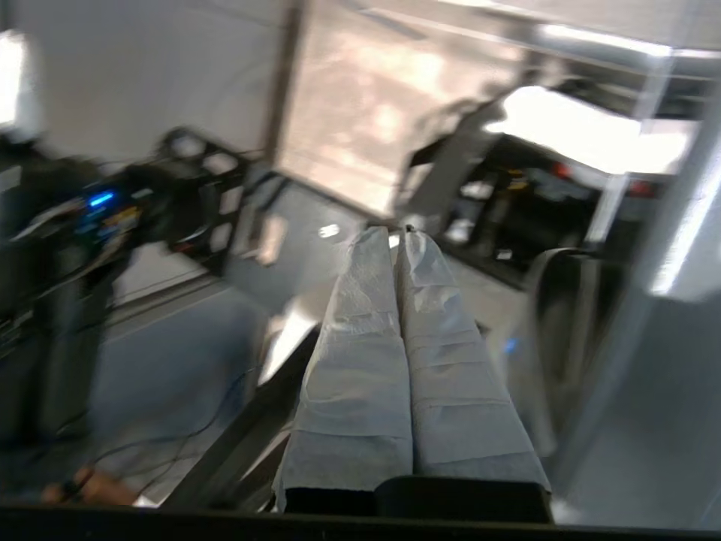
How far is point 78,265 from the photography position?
15.44 inches

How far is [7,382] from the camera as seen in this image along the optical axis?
399 millimetres

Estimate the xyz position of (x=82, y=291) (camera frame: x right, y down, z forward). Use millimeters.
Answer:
(-238, 18, 402)

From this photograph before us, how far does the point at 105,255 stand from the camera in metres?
0.41

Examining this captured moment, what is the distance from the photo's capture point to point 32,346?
1.303 feet

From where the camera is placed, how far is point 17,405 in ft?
1.35

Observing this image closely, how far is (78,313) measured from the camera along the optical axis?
1.341ft

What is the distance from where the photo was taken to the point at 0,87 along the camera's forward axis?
1.105ft

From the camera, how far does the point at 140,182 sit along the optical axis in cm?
43.3

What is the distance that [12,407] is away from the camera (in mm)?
410
